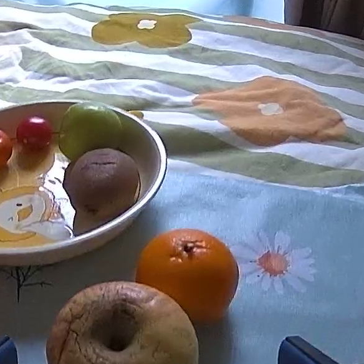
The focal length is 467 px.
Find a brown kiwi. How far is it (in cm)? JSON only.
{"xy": [103, 180], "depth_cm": 31.9}
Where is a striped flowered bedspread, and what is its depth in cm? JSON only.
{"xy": [77, 42], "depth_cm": 106.2}
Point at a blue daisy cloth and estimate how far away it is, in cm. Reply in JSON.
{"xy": [358, 248], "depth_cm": 32.5}
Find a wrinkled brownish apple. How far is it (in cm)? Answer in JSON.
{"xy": [122, 351], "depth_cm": 20.4}
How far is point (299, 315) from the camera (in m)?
0.282
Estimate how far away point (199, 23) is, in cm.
110.6
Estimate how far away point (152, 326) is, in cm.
20.6
